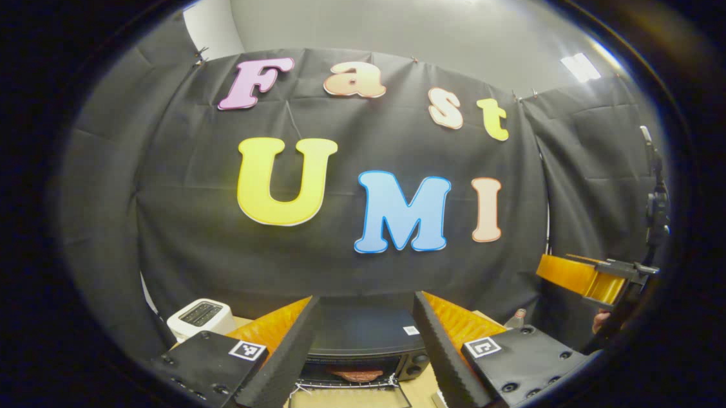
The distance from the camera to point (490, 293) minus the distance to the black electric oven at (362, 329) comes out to 34 centimetres.
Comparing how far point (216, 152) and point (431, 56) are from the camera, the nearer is point (216, 152).
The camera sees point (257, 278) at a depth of 61 centimetres.
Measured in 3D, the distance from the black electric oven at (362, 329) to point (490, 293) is 71 centimetres.
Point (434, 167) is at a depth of 76 centimetres.
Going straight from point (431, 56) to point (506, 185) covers 94 centimetres.
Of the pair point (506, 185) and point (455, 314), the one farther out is point (506, 185).
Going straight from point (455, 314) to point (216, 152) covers 85 centimetres.
